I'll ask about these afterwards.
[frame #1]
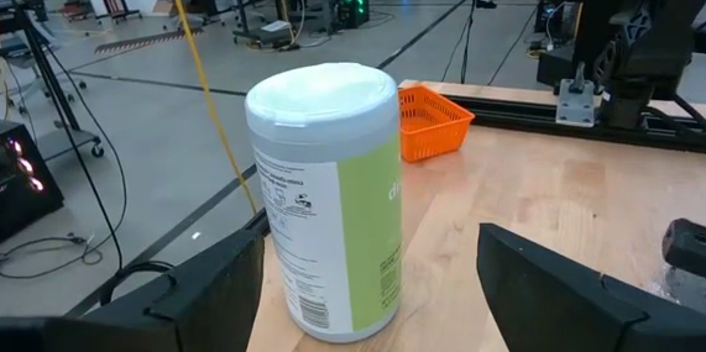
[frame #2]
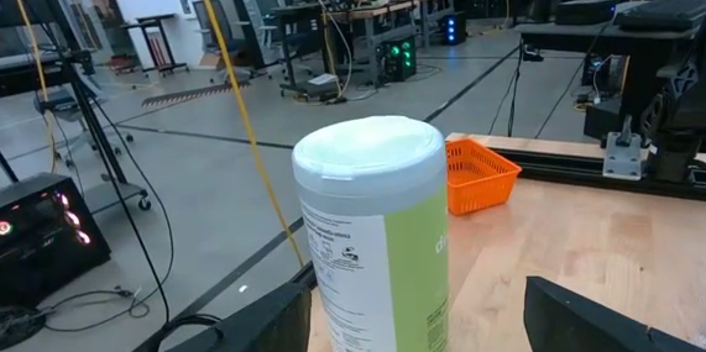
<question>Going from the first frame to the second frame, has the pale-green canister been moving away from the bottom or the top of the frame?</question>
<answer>the top</answer>
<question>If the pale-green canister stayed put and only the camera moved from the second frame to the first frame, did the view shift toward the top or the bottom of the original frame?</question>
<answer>the bottom</answer>
